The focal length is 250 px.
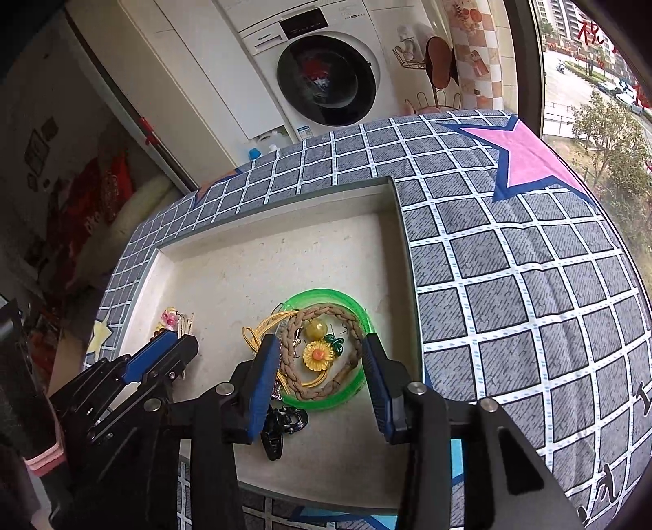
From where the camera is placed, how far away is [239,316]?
201 mm

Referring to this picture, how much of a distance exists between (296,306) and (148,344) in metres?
0.121

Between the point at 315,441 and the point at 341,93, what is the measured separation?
1.234 m

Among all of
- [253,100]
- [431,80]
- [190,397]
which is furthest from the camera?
[253,100]

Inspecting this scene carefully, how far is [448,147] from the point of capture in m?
0.223

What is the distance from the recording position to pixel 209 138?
92.8cm

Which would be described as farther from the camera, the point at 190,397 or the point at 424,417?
the point at 190,397

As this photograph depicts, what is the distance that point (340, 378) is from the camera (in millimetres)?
132

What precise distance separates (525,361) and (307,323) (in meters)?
0.140

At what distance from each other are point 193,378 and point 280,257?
13.3 centimetres

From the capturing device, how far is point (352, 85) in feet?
2.780

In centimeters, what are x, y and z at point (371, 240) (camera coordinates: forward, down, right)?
(19.2, -2.9, 4.1)

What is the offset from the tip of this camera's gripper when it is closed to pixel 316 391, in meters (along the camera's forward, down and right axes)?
(0.001, 0.026, -0.002)

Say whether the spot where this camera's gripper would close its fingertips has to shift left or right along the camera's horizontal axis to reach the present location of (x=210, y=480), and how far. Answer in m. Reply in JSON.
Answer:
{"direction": "left", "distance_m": 0.027}

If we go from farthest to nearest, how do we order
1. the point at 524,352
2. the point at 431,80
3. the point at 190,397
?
1. the point at 431,80
2. the point at 190,397
3. the point at 524,352

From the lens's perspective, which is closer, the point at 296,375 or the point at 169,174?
the point at 296,375

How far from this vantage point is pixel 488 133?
0.704ft

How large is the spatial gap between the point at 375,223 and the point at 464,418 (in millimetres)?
164

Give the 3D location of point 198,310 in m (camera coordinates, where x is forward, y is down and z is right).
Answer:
(0.227, 0.032, -0.119)

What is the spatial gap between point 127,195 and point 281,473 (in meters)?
1.732

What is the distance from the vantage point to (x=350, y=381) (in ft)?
0.427

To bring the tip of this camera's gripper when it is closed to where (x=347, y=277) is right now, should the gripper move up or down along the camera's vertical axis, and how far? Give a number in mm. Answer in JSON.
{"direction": "up", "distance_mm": 37}

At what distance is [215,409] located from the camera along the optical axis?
6.6 centimetres

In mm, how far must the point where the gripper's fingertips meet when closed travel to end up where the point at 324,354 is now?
16

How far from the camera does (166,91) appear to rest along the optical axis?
69.0 cm

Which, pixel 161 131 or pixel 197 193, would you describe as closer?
pixel 197 193

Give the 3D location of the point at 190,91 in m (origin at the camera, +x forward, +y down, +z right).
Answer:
(0.776, -0.838, -0.576)
